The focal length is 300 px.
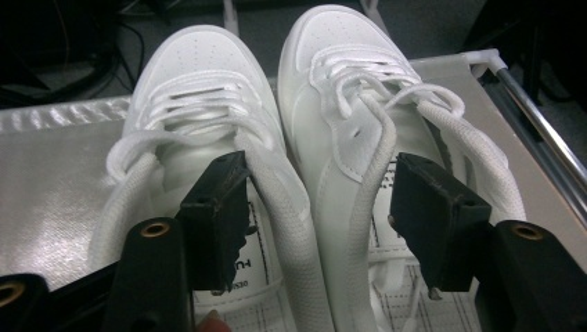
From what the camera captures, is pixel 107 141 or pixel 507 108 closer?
pixel 107 141

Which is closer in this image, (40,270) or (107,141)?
(40,270)

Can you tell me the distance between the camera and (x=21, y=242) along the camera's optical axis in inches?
7.61

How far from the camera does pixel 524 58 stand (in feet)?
4.083

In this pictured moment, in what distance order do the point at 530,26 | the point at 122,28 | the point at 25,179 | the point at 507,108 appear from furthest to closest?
1. the point at 122,28
2. the point at 530,26
3. the point at 507,108
4. the point at 25,179

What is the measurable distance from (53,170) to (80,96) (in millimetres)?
1344

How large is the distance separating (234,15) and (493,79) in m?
1.460

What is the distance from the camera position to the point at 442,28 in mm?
1539

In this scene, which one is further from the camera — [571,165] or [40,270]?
[571,165]

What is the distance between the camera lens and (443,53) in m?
1.442

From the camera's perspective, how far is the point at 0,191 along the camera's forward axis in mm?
209

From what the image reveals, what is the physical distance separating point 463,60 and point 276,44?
4.257ft

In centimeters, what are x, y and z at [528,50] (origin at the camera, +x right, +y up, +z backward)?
(93.8, 46.4, -119.2)

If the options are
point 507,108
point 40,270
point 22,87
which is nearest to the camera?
point 40,270

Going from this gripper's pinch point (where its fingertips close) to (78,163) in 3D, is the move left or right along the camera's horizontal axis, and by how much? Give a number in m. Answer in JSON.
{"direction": "left", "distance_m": 0.168}

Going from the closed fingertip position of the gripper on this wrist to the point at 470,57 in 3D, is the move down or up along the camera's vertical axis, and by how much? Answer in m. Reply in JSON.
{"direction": "up", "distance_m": 0.109}

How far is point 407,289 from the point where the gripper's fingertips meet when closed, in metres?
0.084

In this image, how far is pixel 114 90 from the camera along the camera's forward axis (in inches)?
51.73

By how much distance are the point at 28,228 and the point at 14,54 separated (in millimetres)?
1502

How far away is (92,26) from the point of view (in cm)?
128.7

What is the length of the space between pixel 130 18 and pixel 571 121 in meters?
2.141

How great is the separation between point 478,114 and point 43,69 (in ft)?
5.676

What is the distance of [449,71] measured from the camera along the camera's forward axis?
26.5cm

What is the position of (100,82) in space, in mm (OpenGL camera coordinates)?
(-865, 377, -1335)

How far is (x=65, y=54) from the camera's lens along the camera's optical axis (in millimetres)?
1322

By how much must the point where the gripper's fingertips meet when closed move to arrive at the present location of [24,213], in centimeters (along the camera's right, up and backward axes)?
(-19.2, -2.5, -8.8)

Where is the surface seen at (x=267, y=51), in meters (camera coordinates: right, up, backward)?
(-0.122, 0.543, -1.423)
